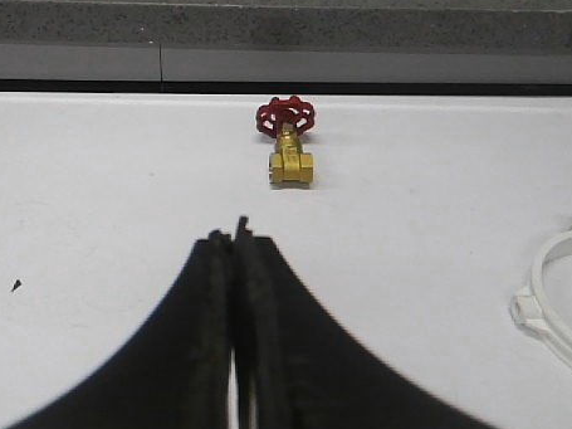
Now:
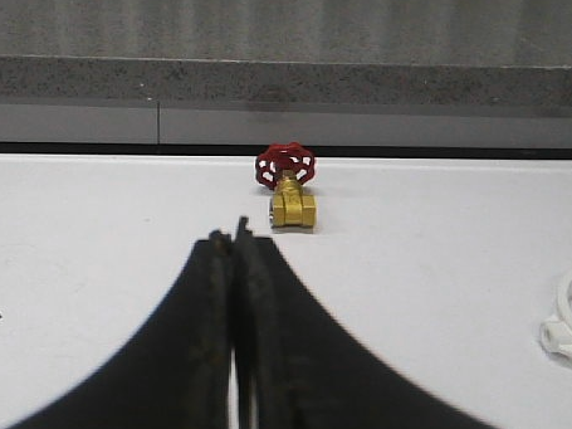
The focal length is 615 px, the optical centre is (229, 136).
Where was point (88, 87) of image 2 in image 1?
[89, 31]
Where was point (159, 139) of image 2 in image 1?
[162, 76]
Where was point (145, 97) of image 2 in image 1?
[146, 40]
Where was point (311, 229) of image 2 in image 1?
[307, 185]
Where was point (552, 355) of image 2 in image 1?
[519, 325]
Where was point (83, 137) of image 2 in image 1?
[87, 76]
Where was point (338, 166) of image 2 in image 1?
[338, 107]
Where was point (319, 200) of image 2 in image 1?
[318, 153]
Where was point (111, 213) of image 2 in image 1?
[117, 165]
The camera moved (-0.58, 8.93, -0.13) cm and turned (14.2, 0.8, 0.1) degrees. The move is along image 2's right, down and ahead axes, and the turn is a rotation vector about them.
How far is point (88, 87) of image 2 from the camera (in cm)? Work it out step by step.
Same point in image 1: (89, 31)
Lens distortion: small
With the camera's turn undone = (89, 31) rotated by (-14.2, -0.8, -0.1) degrees = (81, 185)
Parallax in y = 185 − 87 = 98 px
Pixels from centre = 185 − 136 = 49 px
Depth = (focal length × move down − pixels from centre × move ahead) ÷ parallax = (615 × 8.93 − 49 × (-0.13)) ÷ 98 = (5491.95 − (-6.37)) ÷ 98 = 5498.32 ÷ 98 = 56.1 cm
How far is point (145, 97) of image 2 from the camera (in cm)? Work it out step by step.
Same point in image 1: (146, 40)
Lens distortion: small
With the camera's turn undone = (146, 40) rotated by (-14.2, -0.8, -0.1) degrees = (138, 193)
Parallax in y = 193 − 97 = 96 px
Pixels from centre = 193 − 136 = 57 px
Depth = (focal length × move down − pixels from centre × move ahead) ÷ parallax = (615 × 8.93 − 57 × (-0.13)) ÷ 96 = (5491.95 − (-7.41)) ÷ 96 = 5499.36 ÷ 96 = 57.3 cm
